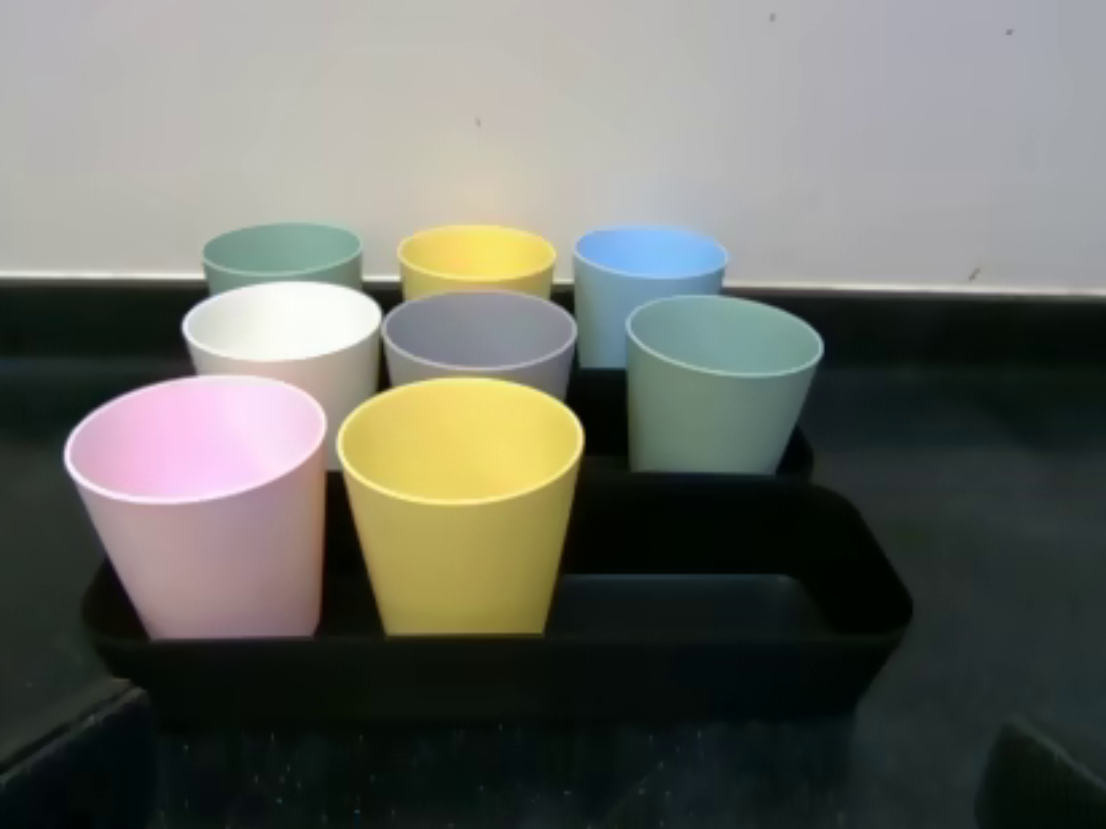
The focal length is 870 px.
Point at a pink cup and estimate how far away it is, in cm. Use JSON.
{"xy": [194, 457], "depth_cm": 27.7}
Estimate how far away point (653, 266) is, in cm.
43.8
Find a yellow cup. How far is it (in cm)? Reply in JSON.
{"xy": [463, 446], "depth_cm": 29.6}
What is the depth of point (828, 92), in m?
0.439
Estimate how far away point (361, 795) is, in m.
0.258
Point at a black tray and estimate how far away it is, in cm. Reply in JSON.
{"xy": [731, 594], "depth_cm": 33.7}
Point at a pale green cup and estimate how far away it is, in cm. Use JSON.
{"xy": [747, 384], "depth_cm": 30.6}
